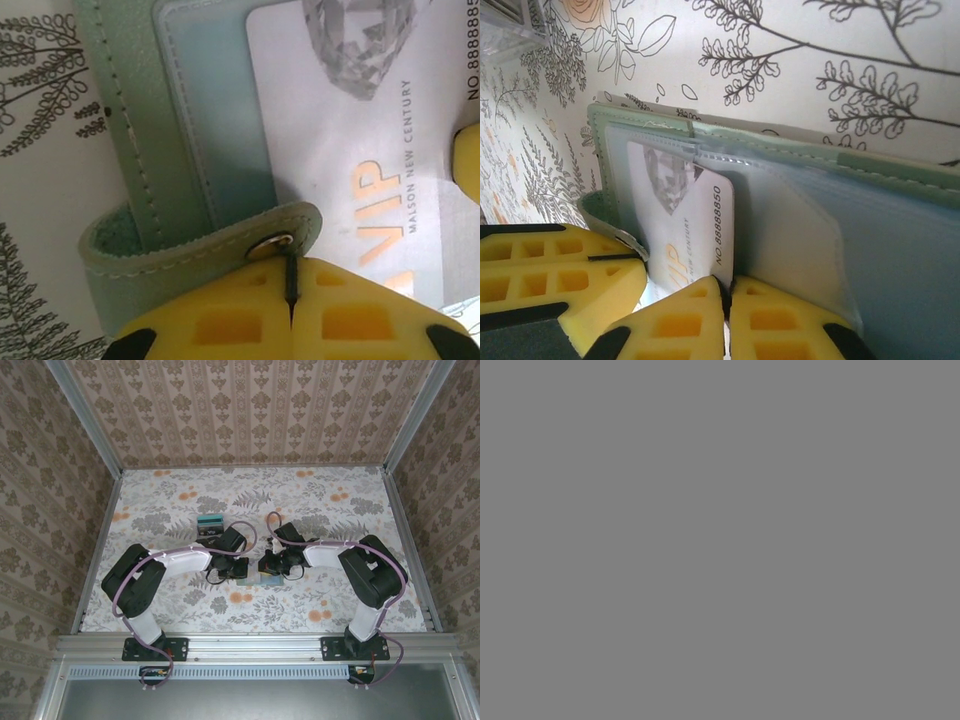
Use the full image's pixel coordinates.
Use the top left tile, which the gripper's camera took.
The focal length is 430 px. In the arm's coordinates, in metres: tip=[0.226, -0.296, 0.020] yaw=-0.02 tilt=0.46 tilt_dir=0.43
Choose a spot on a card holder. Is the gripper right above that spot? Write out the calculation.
Card holder: pixel (129, 76)
Going straight down, the gripper lands at: (277, 262)
Gap right in the image: about -0.029 m
Gap up in the image: about 0.046 m
Image right, in the arm's axes = (cos(yaw), sin(yaw)) = (cos(-0.02), sin(-0.02)) = (1.000, -0.020)
Image up, in the arm's axes = (-sin(yaw), cos(yaw)) = (0.020, 1.000)
Move = gap right * image right + gap up * image up = -0.029 * (1.000, -0.020) + 0.046 * (0.020, 1.000) = (-0.028, 0.047) m
Goal = tip + move = (0.226, -0.296) + (-0.028, 0.047) = (0.198, -0.249) m
Length of the move = sqrt((-0.028)^2 + 0.047^2) = 0.055 m
Lined up (within 0.02 m)? 0.055 >= 0.02, so no
